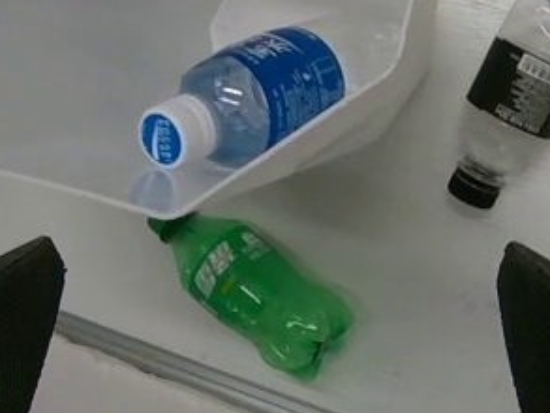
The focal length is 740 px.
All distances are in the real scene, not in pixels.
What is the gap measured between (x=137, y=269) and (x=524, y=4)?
327 millimetres

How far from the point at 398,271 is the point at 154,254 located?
18.1 centimetres

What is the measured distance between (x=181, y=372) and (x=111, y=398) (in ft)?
0.192

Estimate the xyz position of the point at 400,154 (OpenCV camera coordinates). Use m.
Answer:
(0.086, -0.035, 0.496)

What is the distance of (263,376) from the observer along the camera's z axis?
52.9 centimetres

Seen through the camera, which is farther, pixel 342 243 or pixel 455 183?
pixel 342 243

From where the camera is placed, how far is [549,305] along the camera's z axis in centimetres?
11.5

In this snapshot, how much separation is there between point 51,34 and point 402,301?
0.932ft

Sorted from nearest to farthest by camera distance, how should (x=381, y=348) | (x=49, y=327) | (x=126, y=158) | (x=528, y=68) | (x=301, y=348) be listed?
(x=49, y=327) → (x=126, y=158) → (x=528, y=68) → (x=301, y=348) → (x=381, y=348)

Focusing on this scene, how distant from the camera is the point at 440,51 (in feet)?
1.595

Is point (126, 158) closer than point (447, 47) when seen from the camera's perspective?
Yes

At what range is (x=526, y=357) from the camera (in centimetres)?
12.9

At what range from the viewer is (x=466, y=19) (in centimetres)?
48.1

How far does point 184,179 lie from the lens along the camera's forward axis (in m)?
0.272

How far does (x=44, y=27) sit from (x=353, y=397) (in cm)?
31.7

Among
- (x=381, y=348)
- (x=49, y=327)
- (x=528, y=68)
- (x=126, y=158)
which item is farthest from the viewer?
(x=381, y=348)

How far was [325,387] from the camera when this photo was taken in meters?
0.517

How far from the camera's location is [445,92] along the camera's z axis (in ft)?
1.595

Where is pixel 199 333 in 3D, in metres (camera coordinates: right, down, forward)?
(-0.054, 0.092, 0.542)

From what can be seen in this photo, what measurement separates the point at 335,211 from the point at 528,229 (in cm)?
13.0

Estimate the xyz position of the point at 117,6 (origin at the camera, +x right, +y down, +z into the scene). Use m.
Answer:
(-0.088, -0.112, 0.411)

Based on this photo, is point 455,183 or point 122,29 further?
point 455,183

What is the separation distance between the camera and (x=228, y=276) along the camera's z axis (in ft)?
1.552
